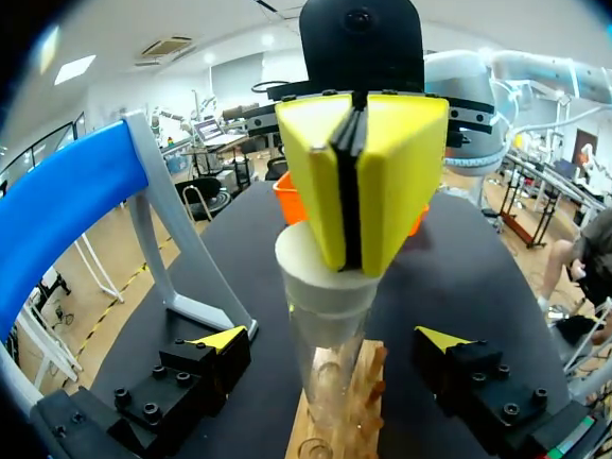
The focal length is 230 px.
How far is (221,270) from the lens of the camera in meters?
0.366

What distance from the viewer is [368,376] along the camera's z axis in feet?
0.600

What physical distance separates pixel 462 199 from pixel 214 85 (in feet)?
21.471

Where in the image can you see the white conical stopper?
(321,300)

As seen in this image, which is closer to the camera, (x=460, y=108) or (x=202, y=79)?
(x=460, y=108)

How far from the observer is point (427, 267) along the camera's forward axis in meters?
0.333

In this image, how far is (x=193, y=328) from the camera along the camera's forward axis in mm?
264

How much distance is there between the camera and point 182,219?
0.184 meters

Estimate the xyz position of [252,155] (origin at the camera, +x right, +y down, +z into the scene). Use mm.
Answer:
(-1108, -1522, 4392)

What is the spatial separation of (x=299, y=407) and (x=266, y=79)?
5.868 meters

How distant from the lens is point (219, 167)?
107.03 inches

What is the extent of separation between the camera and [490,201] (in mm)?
2306

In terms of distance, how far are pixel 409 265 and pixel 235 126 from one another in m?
5.314

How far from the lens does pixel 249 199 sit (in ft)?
1.977

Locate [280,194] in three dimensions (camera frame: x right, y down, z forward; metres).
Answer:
(-0.048, -0.064, 0.417)

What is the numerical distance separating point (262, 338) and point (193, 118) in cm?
339.2

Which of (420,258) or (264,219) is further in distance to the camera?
(264,219)

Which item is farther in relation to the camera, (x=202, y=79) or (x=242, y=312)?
(x=202, y=79)
